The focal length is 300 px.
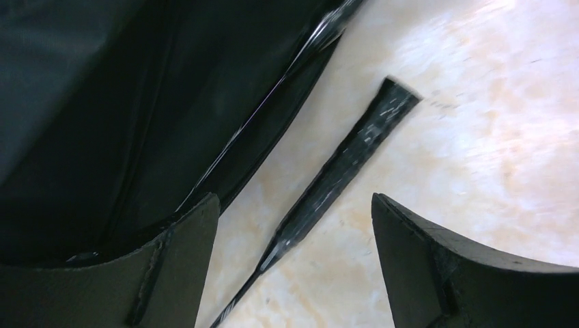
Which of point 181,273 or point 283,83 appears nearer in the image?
point 181,273

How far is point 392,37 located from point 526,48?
0.087 meters

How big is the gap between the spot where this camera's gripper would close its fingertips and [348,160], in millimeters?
91

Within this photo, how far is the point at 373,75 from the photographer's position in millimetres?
235

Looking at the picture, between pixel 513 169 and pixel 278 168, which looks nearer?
pixel 513 169

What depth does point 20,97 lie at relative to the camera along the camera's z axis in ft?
0.405

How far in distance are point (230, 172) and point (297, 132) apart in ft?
0.250

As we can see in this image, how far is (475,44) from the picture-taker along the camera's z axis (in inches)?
8.09

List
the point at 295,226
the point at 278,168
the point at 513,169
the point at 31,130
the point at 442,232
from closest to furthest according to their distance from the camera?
the point at 442,232
the point at 31,130
the point at 513,169
the point at 295,226
the point at 278,168

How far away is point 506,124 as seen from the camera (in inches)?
8.00

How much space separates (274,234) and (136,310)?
0.216 meters

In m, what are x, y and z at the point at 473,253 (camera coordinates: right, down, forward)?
(0.047, 0.023, 0.077)

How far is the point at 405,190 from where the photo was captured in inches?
9.23

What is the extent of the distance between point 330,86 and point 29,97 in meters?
0.194

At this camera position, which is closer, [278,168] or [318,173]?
[318,173]

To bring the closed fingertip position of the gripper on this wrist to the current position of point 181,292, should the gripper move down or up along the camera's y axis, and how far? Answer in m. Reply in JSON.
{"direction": "down", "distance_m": 0.025}

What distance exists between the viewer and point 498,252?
0.078 m

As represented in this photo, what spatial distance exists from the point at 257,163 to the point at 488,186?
0.625ft

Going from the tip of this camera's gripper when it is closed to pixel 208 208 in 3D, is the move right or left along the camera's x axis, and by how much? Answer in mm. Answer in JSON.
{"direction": "left", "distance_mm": 39}

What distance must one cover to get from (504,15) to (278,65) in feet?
0.544

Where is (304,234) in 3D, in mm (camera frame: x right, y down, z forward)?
(8, 61, 257)

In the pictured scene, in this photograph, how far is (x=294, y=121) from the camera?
26.6 centimetres

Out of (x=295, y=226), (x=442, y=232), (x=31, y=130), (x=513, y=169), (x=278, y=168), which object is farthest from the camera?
(x=278, y=168)

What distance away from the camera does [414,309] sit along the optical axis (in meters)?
0.097

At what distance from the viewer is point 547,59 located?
7.51 inches

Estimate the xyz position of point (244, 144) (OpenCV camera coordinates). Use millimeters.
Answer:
(-47, -18, 278)

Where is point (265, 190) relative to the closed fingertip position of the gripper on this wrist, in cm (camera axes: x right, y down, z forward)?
(-2.8, 0.7, 13.7)
